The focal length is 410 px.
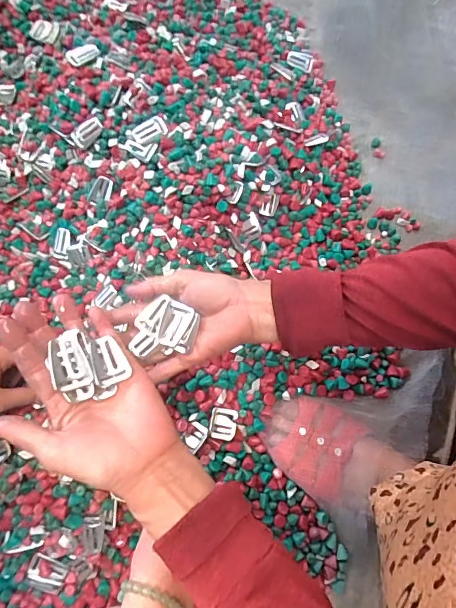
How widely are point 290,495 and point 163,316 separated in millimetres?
277

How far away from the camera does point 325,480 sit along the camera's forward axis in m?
0.461

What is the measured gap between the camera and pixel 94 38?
0.540 meters

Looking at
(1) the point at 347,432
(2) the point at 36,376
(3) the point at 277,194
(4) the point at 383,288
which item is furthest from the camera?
(3) the point at 277,194

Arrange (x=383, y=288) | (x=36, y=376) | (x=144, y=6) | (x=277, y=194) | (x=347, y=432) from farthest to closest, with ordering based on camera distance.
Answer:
(x=144, y=6), (x=277, y=194), (x=347, y=432), (x=383, y=288), (x=36, y=376)

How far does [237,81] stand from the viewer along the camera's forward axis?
555mm

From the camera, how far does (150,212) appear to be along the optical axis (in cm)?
50.0

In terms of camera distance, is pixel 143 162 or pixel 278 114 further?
pixel 278 114

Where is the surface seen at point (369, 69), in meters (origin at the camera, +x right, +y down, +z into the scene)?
(0.214, -0.356, 0.614)

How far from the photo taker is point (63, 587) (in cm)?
45.2

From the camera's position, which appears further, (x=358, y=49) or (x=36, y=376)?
(x=358, y=49)

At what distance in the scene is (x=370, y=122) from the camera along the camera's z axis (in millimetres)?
601

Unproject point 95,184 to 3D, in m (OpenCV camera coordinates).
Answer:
(-0.168, -0.152, 0.514)

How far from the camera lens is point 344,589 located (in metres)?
0.465

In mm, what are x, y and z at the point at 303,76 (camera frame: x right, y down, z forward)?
(114, -341, 608)

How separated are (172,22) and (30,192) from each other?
0.312 meters

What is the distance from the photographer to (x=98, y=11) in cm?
57.4

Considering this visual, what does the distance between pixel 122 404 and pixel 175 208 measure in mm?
276

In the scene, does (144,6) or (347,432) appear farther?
(144,6)

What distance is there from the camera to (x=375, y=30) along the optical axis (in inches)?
24.47

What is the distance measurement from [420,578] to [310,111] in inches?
22.54

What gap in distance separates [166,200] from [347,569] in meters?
0.482

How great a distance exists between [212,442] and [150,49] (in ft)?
1.666
